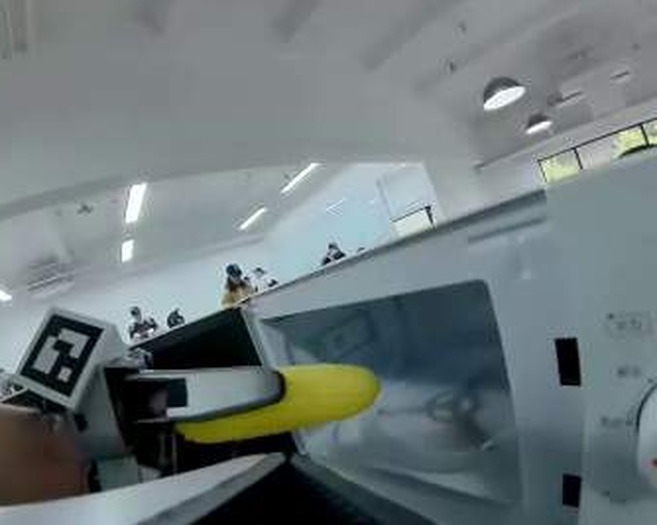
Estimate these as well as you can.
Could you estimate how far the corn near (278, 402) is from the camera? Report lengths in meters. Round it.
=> 0.2
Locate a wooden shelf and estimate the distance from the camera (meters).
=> Not in frame.
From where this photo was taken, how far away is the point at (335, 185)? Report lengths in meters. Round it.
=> 5.6
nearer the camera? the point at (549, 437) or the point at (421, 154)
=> point at (549, 437)
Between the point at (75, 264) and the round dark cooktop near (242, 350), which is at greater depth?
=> Can't see any round dark cooktop.
